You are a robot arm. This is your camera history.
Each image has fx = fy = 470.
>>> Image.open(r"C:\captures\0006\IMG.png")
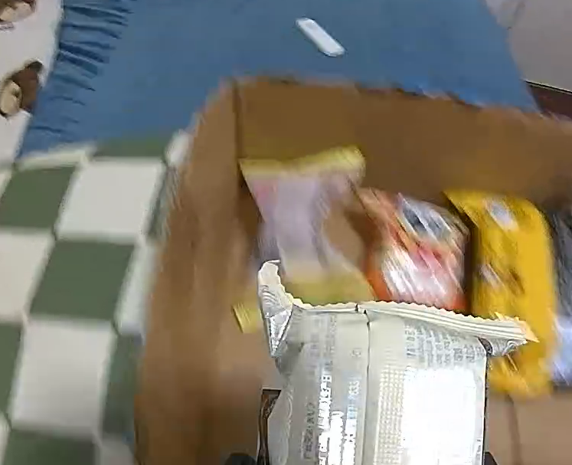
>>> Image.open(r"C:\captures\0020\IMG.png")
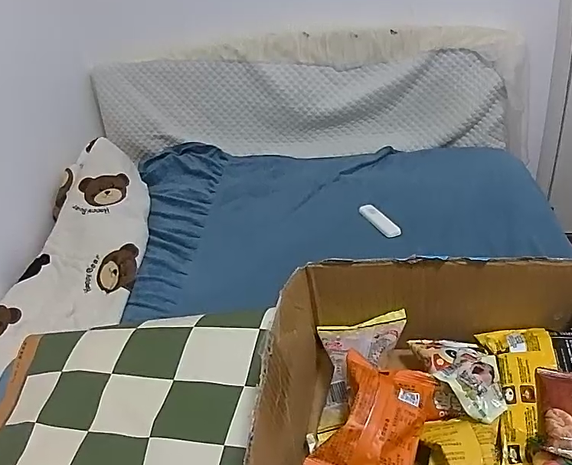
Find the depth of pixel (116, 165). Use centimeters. 142.0 centimeters.
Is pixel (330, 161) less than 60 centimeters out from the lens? No.
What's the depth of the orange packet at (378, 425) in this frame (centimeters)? 31.3 centimeters.
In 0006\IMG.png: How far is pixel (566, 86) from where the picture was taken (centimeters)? 177.6 centimeters.
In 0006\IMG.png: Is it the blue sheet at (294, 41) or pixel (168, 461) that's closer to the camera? Pixel (168, 461).
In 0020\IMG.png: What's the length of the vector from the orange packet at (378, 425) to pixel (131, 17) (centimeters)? 160.3 centimeters.
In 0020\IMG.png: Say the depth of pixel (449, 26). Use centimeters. 140.7 centimeters.
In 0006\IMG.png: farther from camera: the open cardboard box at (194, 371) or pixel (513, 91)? Pixel (513, 91).
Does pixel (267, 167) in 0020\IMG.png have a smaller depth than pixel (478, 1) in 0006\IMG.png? No.
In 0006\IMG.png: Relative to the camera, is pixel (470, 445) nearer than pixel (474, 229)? Yes.
